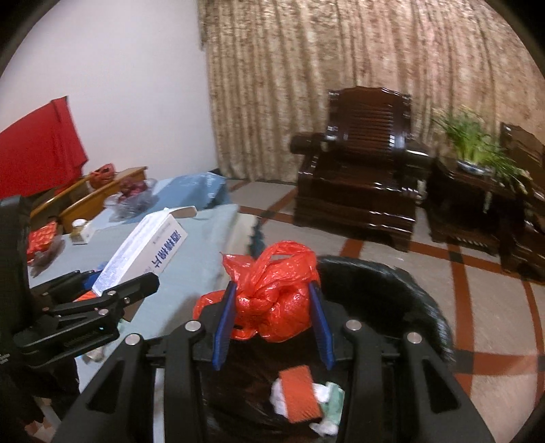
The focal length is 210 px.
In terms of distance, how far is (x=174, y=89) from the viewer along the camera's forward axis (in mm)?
1745

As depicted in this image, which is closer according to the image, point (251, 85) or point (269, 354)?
point (269, 354)

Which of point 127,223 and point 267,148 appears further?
point 267,148

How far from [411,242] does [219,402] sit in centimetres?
137.2

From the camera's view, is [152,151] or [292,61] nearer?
[292,61]

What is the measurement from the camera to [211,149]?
2.497 meters

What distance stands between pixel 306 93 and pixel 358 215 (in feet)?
4.540

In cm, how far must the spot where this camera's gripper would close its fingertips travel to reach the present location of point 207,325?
5.4

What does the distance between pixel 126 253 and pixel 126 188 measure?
0.734 m

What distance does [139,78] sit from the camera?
133.2 centimetres

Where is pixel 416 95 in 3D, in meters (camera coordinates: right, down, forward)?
(1.198, -1.135, 1.147)

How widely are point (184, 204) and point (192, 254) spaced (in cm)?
42.1

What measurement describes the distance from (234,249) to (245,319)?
356mm

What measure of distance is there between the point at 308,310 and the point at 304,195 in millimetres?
1261

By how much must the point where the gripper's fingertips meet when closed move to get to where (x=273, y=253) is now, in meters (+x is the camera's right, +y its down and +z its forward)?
(0.000, -0.021, 0.019)

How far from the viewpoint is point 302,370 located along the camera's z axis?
37.6 cm

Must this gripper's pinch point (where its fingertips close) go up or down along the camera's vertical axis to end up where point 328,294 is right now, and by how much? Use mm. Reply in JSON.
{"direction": "down", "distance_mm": 70}

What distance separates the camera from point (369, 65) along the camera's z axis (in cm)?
120.4

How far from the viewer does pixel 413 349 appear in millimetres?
58

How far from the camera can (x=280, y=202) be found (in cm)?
184.7

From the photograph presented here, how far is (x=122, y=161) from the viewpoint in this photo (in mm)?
1515

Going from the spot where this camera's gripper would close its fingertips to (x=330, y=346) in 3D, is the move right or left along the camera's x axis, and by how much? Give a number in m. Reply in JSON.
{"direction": "right", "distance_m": 0.022}

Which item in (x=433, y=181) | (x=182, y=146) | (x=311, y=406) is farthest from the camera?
(x=182, y=146)

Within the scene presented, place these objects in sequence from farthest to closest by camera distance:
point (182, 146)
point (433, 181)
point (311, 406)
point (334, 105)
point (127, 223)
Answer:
point (182, 146) → point (334, 105) → point (433, 181) → point (127, 223) → point (311, 406)

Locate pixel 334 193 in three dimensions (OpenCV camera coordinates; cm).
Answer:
(37.1, -23.4, 120.5)

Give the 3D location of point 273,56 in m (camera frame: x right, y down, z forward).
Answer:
(0.006, -1.828, 1.604)

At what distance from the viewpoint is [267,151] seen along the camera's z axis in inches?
88.32
